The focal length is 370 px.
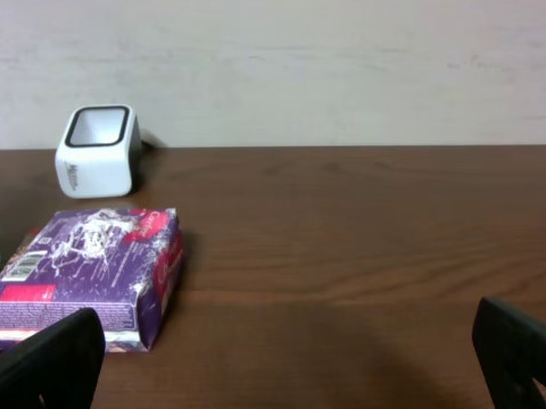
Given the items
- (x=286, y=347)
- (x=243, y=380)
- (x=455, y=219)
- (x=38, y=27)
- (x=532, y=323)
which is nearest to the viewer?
(x=532, y=323)

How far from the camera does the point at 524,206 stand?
448 millimetres

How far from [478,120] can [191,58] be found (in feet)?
1.53

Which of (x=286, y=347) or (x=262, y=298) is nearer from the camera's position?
(x=286, y=347)

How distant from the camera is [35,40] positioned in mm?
531

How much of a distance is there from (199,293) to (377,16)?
448mm

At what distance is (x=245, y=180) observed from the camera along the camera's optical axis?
20.32 inches

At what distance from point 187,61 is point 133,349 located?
1.385 ft

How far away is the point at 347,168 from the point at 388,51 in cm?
18.5

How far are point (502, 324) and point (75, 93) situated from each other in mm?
635

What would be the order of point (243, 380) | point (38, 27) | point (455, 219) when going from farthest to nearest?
point (38, 27) > point (455, 219) > point (243, 380)

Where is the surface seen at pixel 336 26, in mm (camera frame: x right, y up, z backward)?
(91, 255, -524)

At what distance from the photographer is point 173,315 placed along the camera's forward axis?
1.017 feet

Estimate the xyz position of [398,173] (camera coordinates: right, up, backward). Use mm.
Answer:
(181, 45, -527)

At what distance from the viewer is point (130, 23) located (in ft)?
1.71

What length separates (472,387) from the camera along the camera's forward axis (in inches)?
9.81

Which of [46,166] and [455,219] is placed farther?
[46,166]

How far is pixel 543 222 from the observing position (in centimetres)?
41.8

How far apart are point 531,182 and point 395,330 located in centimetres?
35.8

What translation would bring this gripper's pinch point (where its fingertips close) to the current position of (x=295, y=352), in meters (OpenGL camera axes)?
(0.015, -0.077, -0.182)

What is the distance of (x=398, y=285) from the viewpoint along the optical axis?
1.099 ft

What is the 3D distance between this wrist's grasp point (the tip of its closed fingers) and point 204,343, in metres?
0.21

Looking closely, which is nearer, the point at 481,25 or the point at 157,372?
the point at 157,372

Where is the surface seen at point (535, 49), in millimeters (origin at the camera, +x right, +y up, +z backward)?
(395, 234, -542)

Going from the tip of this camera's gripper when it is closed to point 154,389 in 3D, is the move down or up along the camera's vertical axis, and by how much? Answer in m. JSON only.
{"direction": "down", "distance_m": 0.093}

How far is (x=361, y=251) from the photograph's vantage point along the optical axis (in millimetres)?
378

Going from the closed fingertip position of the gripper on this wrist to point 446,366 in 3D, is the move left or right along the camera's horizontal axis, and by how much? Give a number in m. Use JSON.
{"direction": "right", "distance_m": 0.124}
